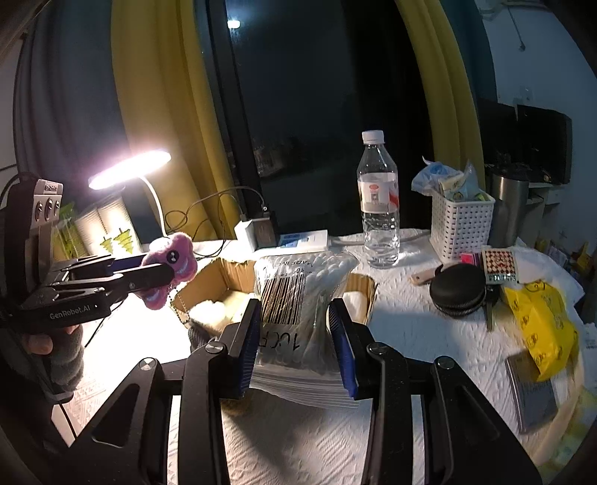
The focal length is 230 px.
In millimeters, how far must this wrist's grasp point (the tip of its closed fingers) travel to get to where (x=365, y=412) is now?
156

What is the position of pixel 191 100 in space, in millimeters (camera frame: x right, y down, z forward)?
(-298, -411, 514)

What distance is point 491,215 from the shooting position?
277mm

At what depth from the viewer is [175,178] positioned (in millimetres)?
562

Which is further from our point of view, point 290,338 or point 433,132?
point 433,132

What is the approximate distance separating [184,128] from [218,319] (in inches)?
21.49

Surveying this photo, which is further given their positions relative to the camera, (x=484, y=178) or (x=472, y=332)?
(x=484, y=178)

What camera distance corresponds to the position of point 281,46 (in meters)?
0.61

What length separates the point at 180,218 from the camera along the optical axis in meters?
0.61

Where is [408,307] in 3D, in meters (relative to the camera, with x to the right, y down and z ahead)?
(0.157, 0.089, 0.285)

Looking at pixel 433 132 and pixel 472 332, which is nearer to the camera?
pixel 472 332

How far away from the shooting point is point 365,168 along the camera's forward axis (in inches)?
12.35

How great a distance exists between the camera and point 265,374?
0.369 ft

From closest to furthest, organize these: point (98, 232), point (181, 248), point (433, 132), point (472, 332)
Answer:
point (181, 248) < point (472, 332) < point (98, 232) < point (433, 132)

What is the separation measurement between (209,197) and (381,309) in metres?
0.58

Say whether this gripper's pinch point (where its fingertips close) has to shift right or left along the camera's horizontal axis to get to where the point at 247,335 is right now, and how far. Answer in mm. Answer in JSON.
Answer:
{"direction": "left", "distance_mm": 21}

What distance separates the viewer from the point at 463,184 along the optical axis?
0.938ft

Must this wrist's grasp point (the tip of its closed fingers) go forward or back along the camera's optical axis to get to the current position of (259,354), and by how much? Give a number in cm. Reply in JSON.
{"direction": "back", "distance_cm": 2.0}

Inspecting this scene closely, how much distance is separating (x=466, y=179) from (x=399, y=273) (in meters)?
0.20

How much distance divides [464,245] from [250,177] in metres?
0.73

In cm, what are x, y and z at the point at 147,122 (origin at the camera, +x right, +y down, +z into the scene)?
(-39.9, -32.6, 46.2)

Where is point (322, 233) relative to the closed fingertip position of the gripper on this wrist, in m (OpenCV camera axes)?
(0.055, -0.057, 0.347)

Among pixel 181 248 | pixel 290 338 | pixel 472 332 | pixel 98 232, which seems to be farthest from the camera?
pixel 98 232

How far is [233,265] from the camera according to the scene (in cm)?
36.7

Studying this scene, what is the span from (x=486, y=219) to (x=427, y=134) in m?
0.63

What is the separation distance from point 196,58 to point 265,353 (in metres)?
0.67

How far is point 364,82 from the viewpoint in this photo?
0.70m
